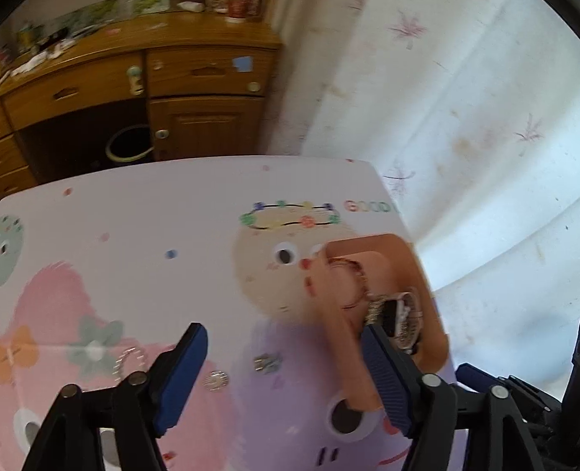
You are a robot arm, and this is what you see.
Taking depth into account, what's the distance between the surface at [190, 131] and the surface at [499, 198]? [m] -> 0.778 m.
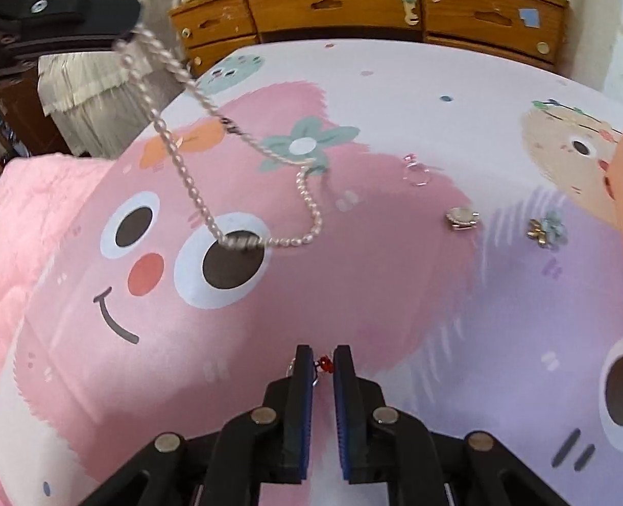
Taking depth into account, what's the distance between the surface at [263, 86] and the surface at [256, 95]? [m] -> 0.021 m.
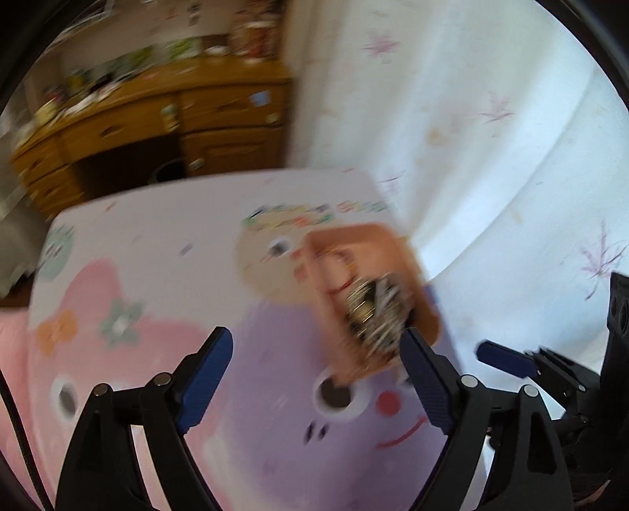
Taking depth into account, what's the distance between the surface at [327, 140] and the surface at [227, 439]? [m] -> 0.498 m.
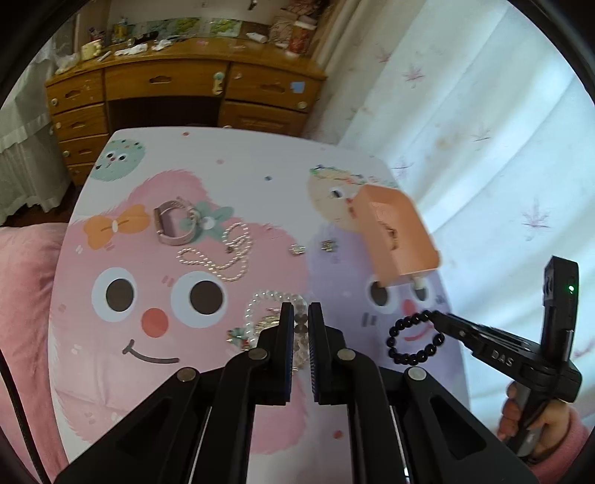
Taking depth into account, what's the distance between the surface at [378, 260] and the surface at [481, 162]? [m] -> 0.330 m.
